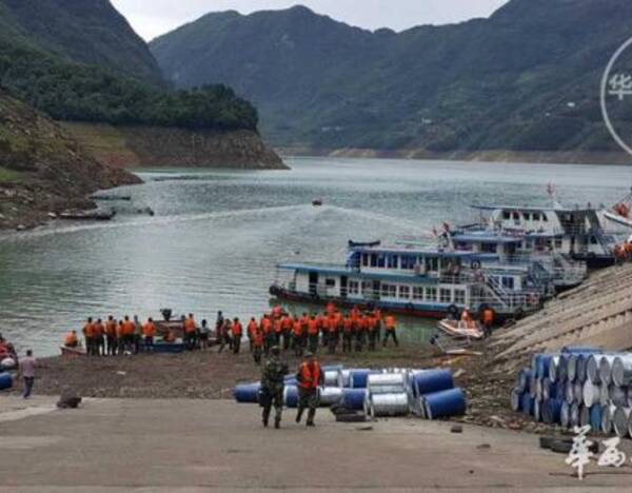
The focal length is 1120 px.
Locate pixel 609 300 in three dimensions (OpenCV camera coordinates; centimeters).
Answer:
(1224, 226, 4681)

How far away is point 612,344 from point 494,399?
22.0 feet

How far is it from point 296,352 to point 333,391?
48.3 ft

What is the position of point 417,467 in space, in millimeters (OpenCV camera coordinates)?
(1765, 3831, 19484)

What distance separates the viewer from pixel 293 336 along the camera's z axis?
44.1 metres

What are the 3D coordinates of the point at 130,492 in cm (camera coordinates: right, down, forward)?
(-286, 378, 1725)

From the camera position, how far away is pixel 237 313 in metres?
62.9

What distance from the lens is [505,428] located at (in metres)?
24.6

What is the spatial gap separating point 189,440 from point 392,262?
1706 inches

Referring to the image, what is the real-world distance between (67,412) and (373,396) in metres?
7.75

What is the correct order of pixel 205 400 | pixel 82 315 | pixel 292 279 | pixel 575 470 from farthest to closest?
pixel 292 279 > pixel 82 315 > pixel 205 400 > pixel 575 470

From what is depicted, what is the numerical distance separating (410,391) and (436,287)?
119ft

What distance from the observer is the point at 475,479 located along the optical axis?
18250 millimetres

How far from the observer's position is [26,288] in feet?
228

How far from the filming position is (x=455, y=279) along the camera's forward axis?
62.9 m

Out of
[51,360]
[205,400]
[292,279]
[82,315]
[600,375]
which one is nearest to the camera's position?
[600,375]

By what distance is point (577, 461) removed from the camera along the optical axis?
62.6 feet

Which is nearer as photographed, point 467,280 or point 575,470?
point 575,470

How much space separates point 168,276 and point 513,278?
2584 centimetres

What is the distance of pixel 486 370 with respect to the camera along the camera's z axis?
34312 mm

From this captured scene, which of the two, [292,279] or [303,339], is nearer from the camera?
[303,339]

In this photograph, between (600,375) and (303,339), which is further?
(303,339)

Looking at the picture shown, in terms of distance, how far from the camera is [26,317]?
57.7 meters
